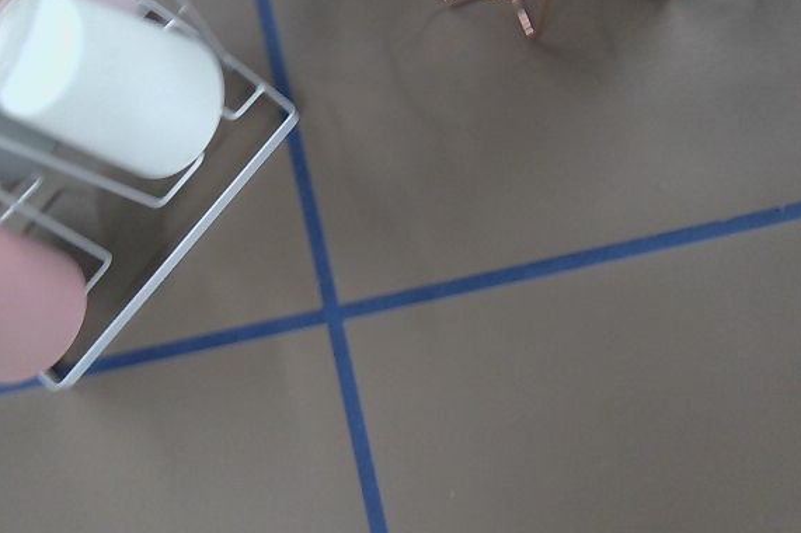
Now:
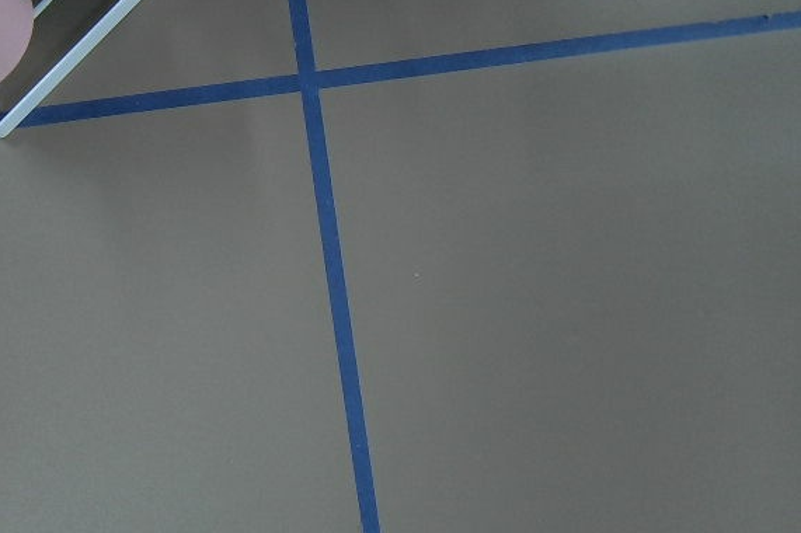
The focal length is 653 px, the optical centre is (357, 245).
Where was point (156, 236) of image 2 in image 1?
[202, 470]
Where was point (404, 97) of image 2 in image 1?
[423, 321]
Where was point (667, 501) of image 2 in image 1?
out of view
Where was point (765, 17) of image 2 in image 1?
[777, 209]
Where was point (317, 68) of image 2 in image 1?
[340, 301]
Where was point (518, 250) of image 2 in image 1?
[551, 465]
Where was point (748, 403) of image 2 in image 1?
out of view
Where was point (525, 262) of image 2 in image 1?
[560, 478]
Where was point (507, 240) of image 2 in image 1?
[539, 456]
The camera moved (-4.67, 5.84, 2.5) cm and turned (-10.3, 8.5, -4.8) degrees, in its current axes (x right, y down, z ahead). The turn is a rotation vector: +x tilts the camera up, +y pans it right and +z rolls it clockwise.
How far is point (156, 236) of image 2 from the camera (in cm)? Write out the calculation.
In image 1: (202, 470)
Lens distortion: small
Without the rotation = (202, 470) rotated by (10.3, -8.5, 4.8) degrees = (90, 335)
Parallax in y = 335 - 236 = 99 px
Pixels from centre = 335 - 245 = 90 px
Depth = (focal length * move down - pixels from centre * move ahead) / parallax = (653 * 5.84 - 90 * 2.5) / 99 = (3813.52 - 225) / 99 = 3588.52 / 99 = 36.2 cm
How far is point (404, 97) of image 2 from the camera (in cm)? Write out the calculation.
In image 1: (423, 321)
Lens distortion: small
Without the rotation = (423, 321) rotated by (10.3, -8.5, 4.8) degrees = (324, 204)
Parallax in y = 204 - 97 = 107 px
Pixels from centre = 204 - 245 = -41 px
Depth = (focal length * move down - pixels from centre * move ahead) / parallax = (653 * 5.84 - (-41) * 2.5) / 107 = (3813.52 - (-102.5)) / 107 = 3916.02 / 107 = 36.6 cm
